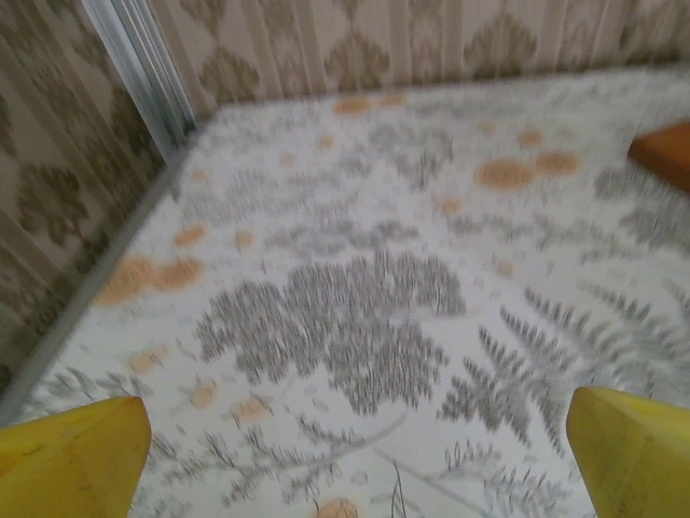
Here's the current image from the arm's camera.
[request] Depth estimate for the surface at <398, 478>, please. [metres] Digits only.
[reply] 0.176
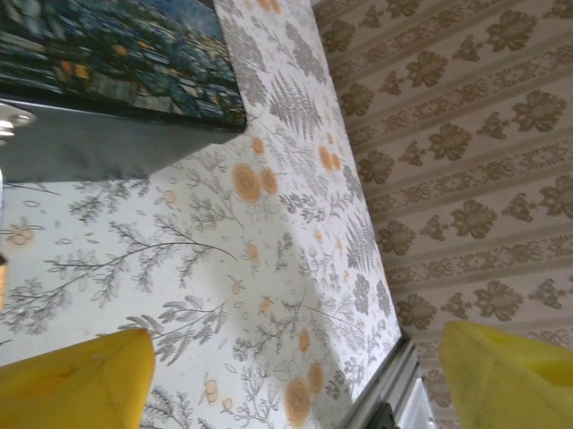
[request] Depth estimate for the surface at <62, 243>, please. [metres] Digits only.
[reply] 0.177
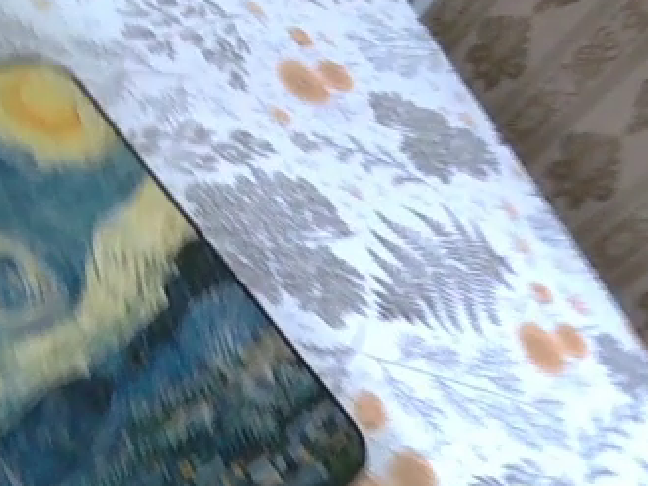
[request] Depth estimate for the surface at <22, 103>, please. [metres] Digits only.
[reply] 0.246
